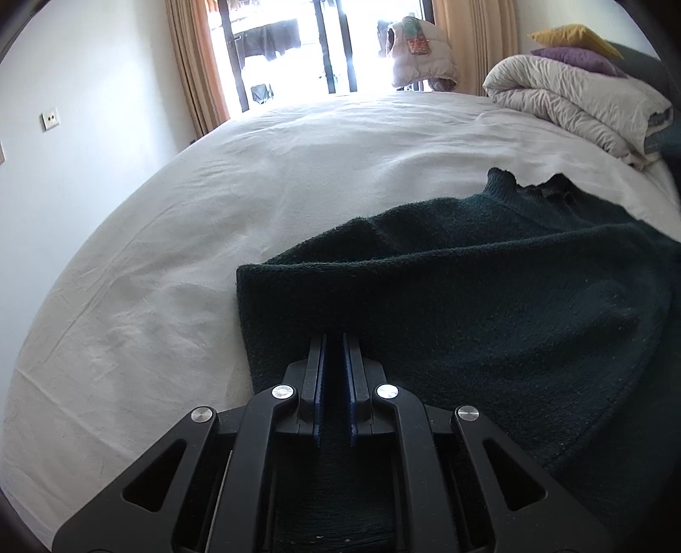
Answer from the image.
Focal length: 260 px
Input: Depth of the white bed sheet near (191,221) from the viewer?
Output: 22.3cm.
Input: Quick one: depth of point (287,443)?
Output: 6.5cm.
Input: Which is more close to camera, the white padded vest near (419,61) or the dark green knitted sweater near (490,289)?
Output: The dark green knitted sweater.
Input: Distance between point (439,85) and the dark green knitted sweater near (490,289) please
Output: 220.2cm.
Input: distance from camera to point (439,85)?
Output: 153.2cm.
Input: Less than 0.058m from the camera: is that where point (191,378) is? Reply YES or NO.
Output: NO.
